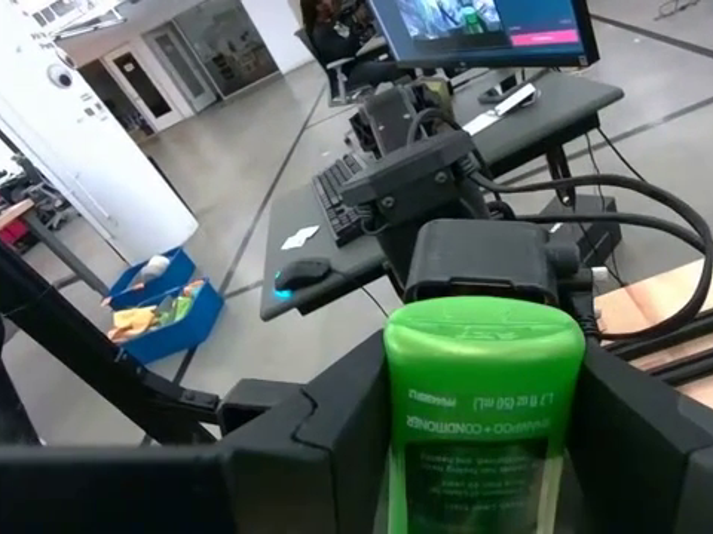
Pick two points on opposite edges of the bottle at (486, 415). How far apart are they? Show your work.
Actual span ≈ 3.2 cm
Opposite edges: (392, 415), (568, 415)
Apparent span = 568 - 392 = 176 px
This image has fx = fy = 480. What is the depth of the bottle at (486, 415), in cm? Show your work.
Distance from the camera = focal length × actual span / apparent span = 480 × 3.2 / 176 = 8.7 cm
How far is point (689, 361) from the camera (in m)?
0.53
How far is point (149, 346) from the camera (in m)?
2.81
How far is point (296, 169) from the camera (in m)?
4.32
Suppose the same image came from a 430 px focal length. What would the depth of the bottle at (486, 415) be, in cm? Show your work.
Distance from the camera = focal length × actual span / apparent span = 430 × 3.2 / 176 = 7.8 cm
